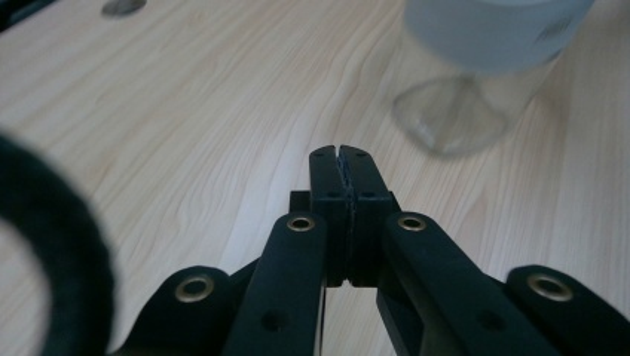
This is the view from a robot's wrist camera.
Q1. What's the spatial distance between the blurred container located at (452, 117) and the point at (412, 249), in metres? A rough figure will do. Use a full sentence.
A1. The straight-line distance between the blurred container located at (452, 117) and the point at (412, 249) is 0.19m.

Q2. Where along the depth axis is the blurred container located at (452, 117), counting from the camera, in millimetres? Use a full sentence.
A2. The distance from the camera to the blurred container located at (452, 117) is 231mm.

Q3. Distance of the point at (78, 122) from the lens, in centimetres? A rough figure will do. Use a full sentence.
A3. The point at (78, 122) is at a depth of 25cm.

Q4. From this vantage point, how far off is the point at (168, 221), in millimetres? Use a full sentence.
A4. The point at (168, 221) is at a depth of 201mm.

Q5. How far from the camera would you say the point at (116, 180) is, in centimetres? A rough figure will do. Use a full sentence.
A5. The z-distance from the camera to the point at (116, 180) is 22cm.

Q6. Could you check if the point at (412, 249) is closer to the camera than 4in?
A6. Yes.

